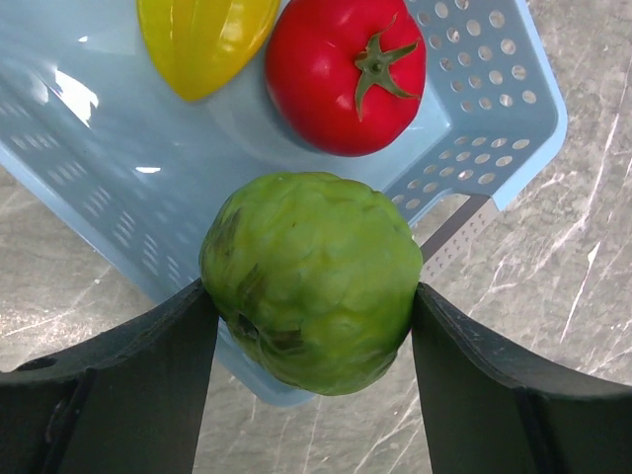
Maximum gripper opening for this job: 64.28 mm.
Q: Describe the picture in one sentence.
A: A dark two-fingered gripper holds a round, bumpy green fruit-like object over a light blue perforated basket containing a red tomato and a yellow fruit-like item, on a grey marbled surface.
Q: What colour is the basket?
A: Light blue
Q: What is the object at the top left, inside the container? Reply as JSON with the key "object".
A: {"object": "smooth yellow fruit-like item"}
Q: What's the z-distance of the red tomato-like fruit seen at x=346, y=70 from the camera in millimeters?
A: It's 187 millimetres away.
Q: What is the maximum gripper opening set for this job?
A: 64.28 mm
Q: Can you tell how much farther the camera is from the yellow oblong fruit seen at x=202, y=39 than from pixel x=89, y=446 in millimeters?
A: Just about 118 millimetres.
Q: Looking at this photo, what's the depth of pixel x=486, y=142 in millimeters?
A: Roughly 248 millimetres.
